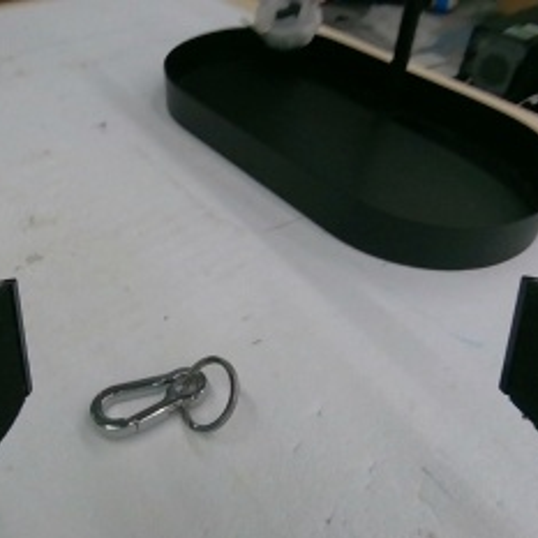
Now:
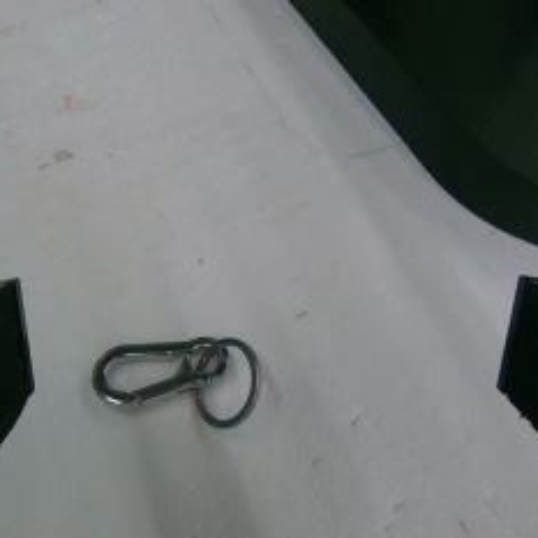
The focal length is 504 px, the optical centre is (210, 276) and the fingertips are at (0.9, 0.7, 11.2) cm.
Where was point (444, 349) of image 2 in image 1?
[373, 347]
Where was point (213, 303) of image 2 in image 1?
[182, 345]
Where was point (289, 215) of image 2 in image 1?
[230, 275]
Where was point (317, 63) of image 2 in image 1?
[227, 174]
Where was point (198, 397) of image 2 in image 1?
[185, 415]
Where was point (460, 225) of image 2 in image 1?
[360, 263]
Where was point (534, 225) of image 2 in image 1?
[415, 252]
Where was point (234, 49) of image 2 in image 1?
[161, 172]
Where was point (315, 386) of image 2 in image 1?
[281, 391]
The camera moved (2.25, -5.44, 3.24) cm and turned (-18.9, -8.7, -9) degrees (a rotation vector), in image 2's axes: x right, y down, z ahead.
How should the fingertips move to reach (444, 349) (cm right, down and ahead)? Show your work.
Match in image 1: (373, 347)
Lens distortion: small
Corrected for the turn = (373, 347) rotated by (18.9, 8.7, 9) degrees = (462, 212)
Parallax in y = 212 − 349 = -137 px
Pixels from centre = 212 − 276 = -64 px
Depth = (focal length × move down − pixels from centre × move ahead) / parallax = (504 × (-5.44) − (-64) × 3.24) / (-137) = (-2741.76 − (-207.36)) / (-137) = -2534.4 / (-137) = 18.5 cm
Right of the camera = (x − centre x) × depth / focal length = (444 − 210) × 18.5 / 504 = 8.6 cm
Down from the camera = (y − centre y) × depth / focal length = (349 − 276) × 18.5 / 504 = 2.7 cm
From the fingertips = (right, down, depth) − fingertips = (8.6, 2.7, 18.5) − (0.9, 0.7, 11.2) = (7.7, 2.0, 7.3) cm
Between the fingers? no
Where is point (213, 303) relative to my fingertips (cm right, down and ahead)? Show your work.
Match in image 1: (182, 345)
Lens distortion: small
Corrected for the turn = (182, 345) rotated by (18.9, 8.7, 9) degrees = (262, 178)
Parallax in y = 178 − 303 = -125 px
Pixels from centre = 178 − 276 = -98 px
Depth = (focal length × move down − pixels from centre × move ahead) / parallax = (504 × (-5.44) − (-98) × 3.24) / (-125) = (-2741.76 − (-317.52)) / (-125) = -2424.24 / (-125) = 19.4 cm
Right of the camera = (x − centre x) × depth / focal length = (213 − 210) × 19.4 / 504 = 0.1 cm
Down from the camera = (y − centre y) × depth / focal length = (303 − 276) × 19.4 / 504 = 1.0 cm
From the fingertips = (right, down, depth) − fingertips = (0.1, 1.0, 19.4) − (0.9, 0.7, 11.2) = (-0.8, 0.3, 8.2) cm
Between the fingers? no
